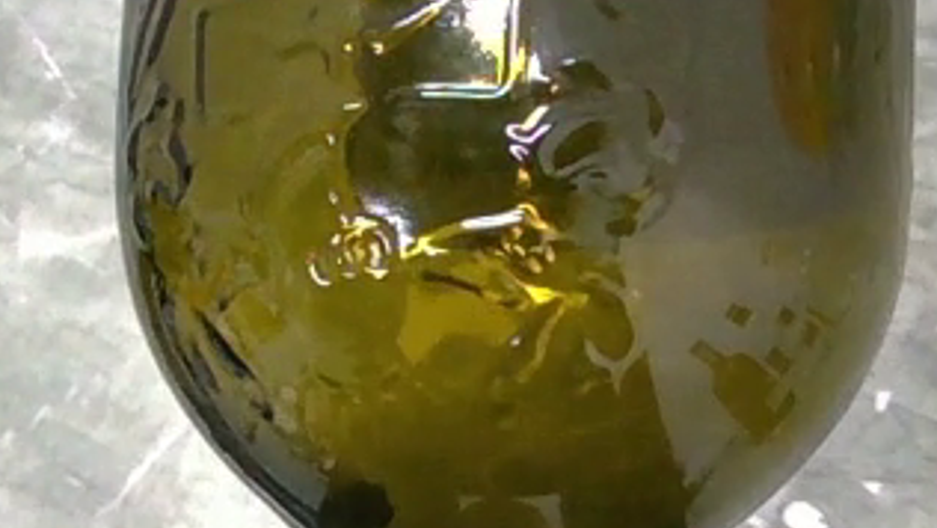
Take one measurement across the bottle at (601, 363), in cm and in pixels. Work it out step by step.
Physical span: about 6.4 cm
Opposite edges: (161, 363), (867, 363)
Span in pixels = 867 - 161 = 706 px
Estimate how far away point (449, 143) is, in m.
0.101
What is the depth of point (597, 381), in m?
0.105
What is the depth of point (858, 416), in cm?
26.3
